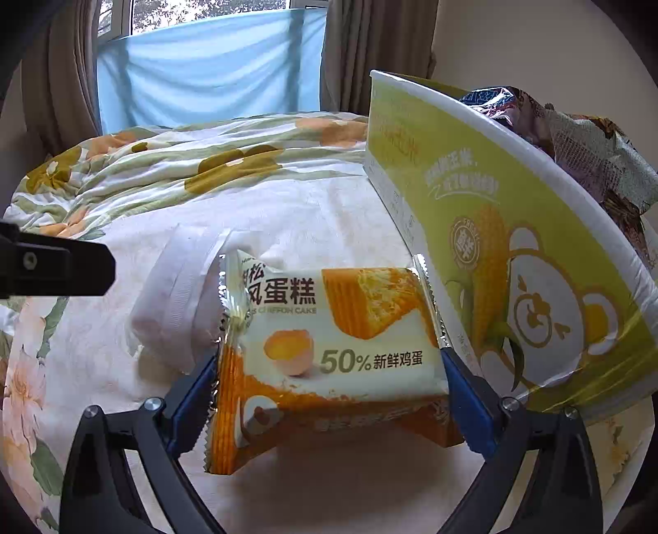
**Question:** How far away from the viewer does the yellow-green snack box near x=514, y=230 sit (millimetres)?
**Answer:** Around 82 millimetres.

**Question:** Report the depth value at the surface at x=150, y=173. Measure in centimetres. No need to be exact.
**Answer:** About 57 centimetres from the camera.

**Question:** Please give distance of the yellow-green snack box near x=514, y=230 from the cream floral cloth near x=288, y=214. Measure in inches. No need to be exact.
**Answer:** That's roughly 7 inches.

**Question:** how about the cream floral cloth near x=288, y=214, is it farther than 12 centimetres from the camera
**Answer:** Yep.

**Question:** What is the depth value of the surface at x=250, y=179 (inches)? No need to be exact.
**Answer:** Estimated at 21 inches.

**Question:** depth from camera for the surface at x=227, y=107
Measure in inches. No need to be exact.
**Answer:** The surface at x=227, y=107 sits about 41 inches away.

